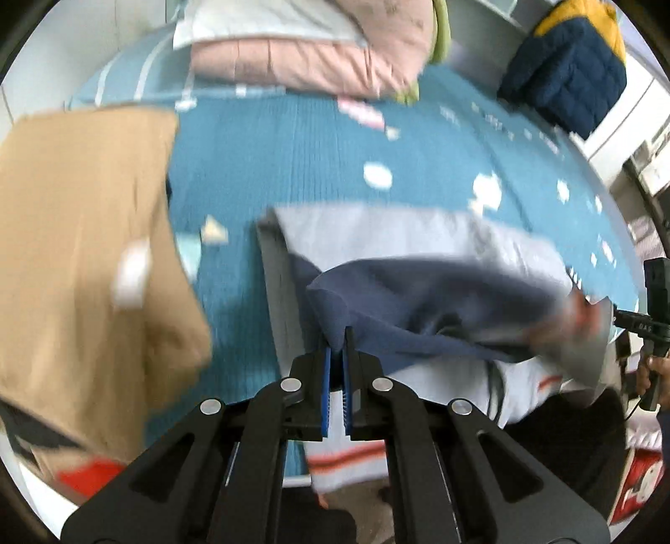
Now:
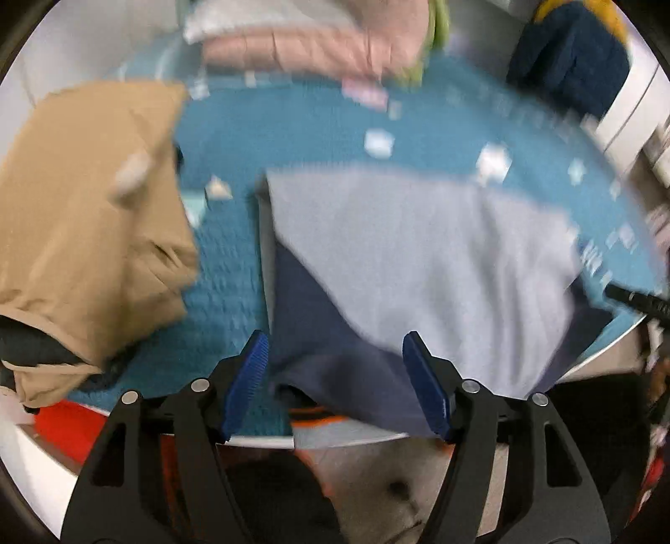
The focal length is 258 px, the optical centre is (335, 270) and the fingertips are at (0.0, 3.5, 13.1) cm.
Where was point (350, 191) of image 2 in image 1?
[355, 227]
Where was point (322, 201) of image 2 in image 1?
[330, 239]
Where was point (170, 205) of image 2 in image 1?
[171, 275]
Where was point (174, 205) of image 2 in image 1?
[175, 270]
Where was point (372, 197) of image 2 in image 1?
[376, 231]
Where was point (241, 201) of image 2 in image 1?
[240, 245]
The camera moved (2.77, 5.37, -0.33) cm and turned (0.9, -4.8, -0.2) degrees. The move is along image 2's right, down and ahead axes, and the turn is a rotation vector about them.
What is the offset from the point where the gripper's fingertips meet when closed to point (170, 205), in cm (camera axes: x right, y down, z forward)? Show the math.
In image 1: (171, 275)
Lens distortion: too large to triangulate
Depth by eye ≈ 17.0 cm
Right of the camera ≈ -13.1 cm
Down from the camera ≈ -5.2 cm
Offset = (right, down, depth) - fingertips = (-13.1, -5.2, 17.0) - (0.0, 3.5, 13.1) = (-13.1, -8.7, 3.9) cm
Between the fingers? no
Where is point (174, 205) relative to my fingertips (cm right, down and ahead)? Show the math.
In image 1: (175, 270)
Lens distortion: too large to triangulate
Depth by eye ≈ 17.7 cm
Right of the camera ≈ -13.2 cm
Down from the camera ≈ -5.4 cm
Offset = (right, down, depth) - fingertips = (-13.2, -5.4, 17.7) - (0.0, 3.5, 13.1) = (-13.2, -8.9, 4.6) cm
Between the fingers? no
